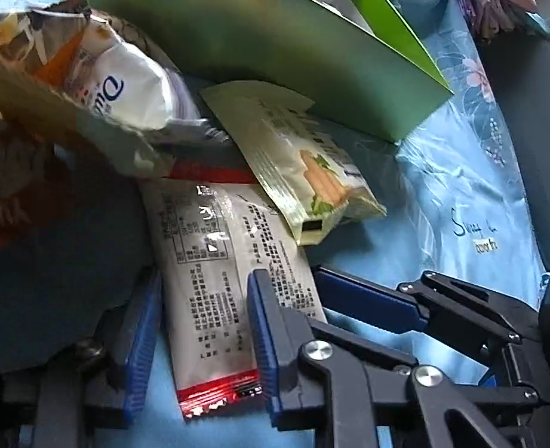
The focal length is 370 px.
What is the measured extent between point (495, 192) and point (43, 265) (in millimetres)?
622

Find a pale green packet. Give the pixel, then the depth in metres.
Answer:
[305, 161], 0.170 metres

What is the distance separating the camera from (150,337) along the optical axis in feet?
0.31

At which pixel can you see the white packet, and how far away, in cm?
(227, 275), 12.9 cm

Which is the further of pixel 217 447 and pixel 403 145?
pixel 403 145

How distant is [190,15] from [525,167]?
2.815 ft

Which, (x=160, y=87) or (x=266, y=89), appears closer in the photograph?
(x=160, y=87)

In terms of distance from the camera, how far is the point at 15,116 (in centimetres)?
6.4

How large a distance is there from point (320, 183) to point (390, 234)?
0.292 feet

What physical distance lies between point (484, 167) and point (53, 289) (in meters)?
0.66

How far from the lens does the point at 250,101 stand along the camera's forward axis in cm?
18.2

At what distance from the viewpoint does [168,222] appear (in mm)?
127

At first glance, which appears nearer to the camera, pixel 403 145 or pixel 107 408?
pixel 107 408

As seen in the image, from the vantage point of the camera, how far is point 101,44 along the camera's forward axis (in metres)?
0.10

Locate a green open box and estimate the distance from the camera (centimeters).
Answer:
(258, 35), 17.3 centimeters

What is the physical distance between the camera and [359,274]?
19.6cm

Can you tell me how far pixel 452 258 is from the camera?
0.28 metres

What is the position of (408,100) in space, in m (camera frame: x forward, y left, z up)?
(0.251, -0.103, 0.088)

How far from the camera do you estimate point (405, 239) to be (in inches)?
9.54

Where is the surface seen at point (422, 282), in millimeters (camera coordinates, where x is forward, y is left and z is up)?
(174, -75, -30)
